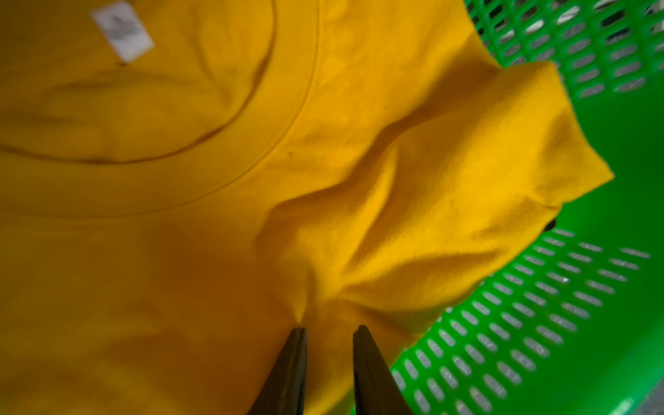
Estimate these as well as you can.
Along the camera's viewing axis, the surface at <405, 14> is 10cm out.
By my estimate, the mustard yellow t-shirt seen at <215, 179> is 11cm from the camera.
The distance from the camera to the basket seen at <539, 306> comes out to 10cm.
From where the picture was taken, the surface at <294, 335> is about 9cm away.
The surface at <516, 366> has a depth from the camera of 9cm.
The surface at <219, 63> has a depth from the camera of 10cm.
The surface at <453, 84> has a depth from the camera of 11cm.
